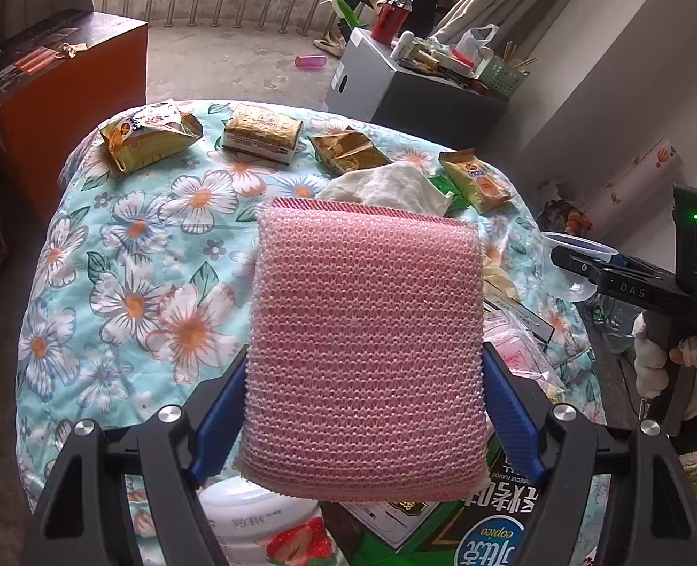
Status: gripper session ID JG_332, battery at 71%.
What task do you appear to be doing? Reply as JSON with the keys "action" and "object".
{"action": "grasping or holding", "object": "pink mesh-textured pad"}
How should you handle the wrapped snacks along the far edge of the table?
Grip them gently so the wrappers don't tear and the contents aren't crushed.
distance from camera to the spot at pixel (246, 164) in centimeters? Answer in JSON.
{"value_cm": 28.7}
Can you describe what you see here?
A pink, mesh-textured pad is in front of my gripper, above a table with a flowered cloth that holds snack packets and other household items.
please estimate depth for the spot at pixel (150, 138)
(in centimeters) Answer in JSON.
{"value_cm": 24.1}
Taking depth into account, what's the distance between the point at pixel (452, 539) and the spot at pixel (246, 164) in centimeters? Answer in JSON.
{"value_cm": 35.0}
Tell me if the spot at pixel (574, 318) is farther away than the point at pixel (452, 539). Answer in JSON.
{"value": true}
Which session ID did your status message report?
The session ID is JG_332.
